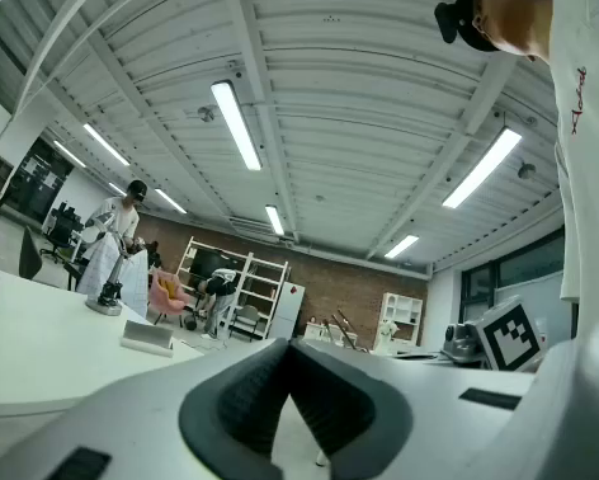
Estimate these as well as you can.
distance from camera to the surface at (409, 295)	4.579 meters
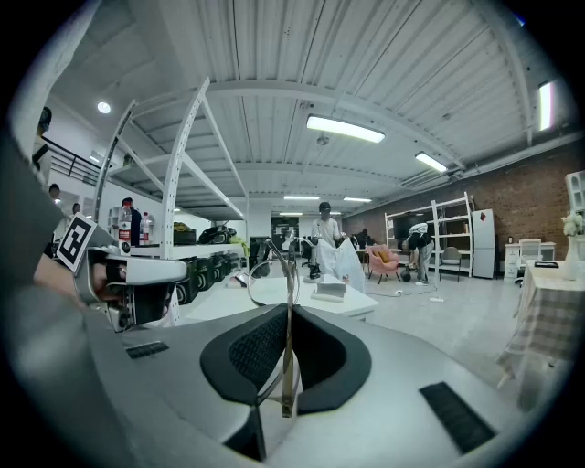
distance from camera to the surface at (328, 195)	4.954 meters
